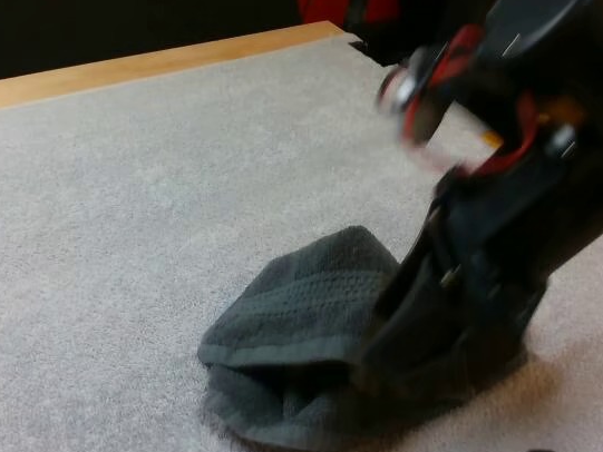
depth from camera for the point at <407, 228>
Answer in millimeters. Approximately 631 millimeters
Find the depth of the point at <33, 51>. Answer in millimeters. Approximately 1121 millimeters
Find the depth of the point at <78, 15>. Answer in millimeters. Approximately 1158 millimeters
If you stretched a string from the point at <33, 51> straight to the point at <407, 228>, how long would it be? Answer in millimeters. Approximately 777 millimeters
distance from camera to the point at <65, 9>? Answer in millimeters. Approximately 1137 millimeters
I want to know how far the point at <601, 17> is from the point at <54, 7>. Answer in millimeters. Approximately 1031 millimeters
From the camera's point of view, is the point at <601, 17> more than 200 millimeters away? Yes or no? Yes
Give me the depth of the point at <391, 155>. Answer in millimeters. Approximately 714 millimeters
